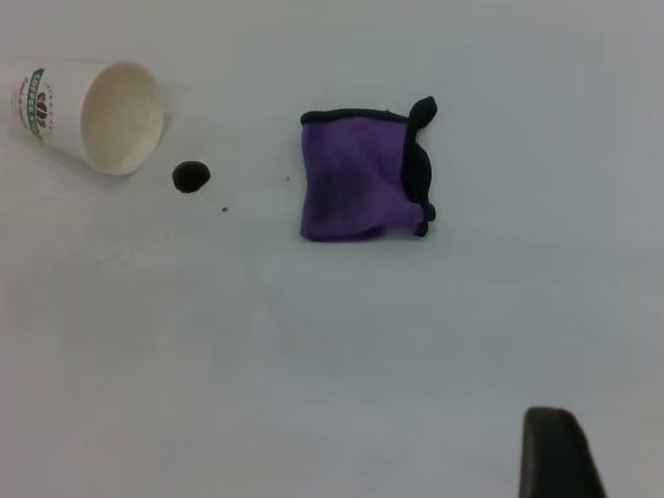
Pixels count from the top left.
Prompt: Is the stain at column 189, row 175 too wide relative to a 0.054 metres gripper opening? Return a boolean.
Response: False

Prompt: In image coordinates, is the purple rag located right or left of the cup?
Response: Right

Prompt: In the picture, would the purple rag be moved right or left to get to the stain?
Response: Left

